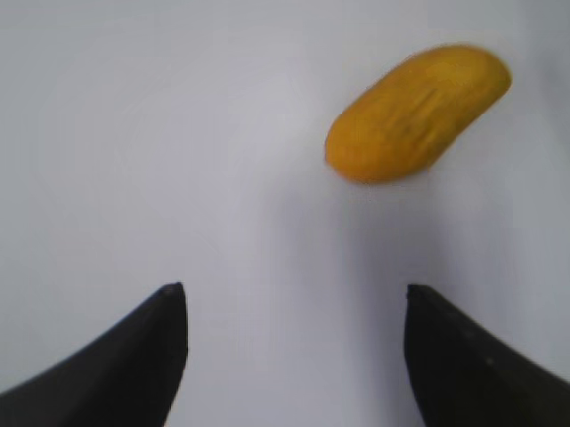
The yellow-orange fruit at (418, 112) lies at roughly 230 mm from the camera.
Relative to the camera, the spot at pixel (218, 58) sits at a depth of 295 mm.
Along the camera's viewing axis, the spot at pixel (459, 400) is 86 mm out.
